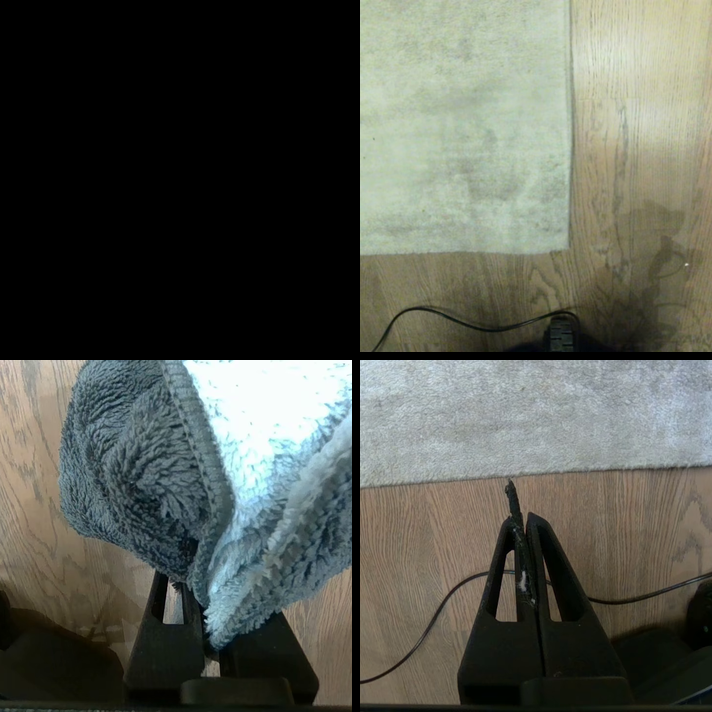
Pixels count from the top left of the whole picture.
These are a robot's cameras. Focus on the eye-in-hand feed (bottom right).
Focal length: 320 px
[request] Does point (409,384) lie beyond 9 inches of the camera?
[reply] Yes
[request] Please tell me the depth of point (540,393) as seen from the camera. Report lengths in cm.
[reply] 41.8 centimeters
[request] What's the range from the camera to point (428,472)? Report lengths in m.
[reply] 0.444 meters
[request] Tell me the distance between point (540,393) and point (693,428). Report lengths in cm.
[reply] 20.5 centimeters
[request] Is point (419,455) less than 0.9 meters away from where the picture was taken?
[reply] Yes
